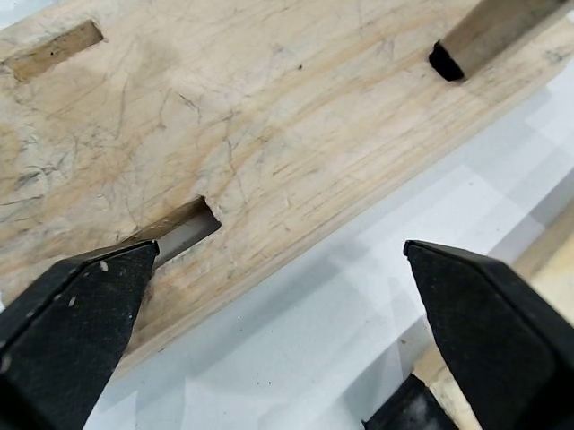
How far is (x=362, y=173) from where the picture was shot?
10.8 cm

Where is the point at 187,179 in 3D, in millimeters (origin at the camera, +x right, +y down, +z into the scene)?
(-35, -20, 100)

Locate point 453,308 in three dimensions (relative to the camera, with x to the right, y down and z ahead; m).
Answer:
(0.046, 0.020, 0.073)

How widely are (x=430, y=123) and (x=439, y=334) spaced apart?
0.274 feet

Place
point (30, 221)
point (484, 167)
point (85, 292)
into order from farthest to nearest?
point (484, 167) → point (30, 221) → point (85, 292)

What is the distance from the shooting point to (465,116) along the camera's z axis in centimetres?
11.9

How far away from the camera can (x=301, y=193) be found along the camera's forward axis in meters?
0.10

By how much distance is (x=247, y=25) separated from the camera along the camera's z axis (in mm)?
119

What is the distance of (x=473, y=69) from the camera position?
11.9cm

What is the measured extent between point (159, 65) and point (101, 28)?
33mm

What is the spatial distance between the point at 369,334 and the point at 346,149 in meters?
0.08

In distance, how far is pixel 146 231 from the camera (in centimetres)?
9.8

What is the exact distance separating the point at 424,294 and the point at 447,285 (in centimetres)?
1.2

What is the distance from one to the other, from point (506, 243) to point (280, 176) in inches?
4.44

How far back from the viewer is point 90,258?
69 mm

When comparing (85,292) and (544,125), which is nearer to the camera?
(85,292)

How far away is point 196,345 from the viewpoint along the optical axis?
11.5 centimetres

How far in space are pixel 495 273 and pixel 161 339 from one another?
0.10m

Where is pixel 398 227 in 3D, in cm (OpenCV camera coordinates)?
(5.5, -0.2, 13.0)

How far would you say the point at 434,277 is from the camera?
8.2cm

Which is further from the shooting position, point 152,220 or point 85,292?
point 152,220

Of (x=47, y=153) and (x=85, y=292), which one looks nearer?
(x=85, y=292)

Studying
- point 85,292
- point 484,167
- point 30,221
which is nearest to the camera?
point 85,292
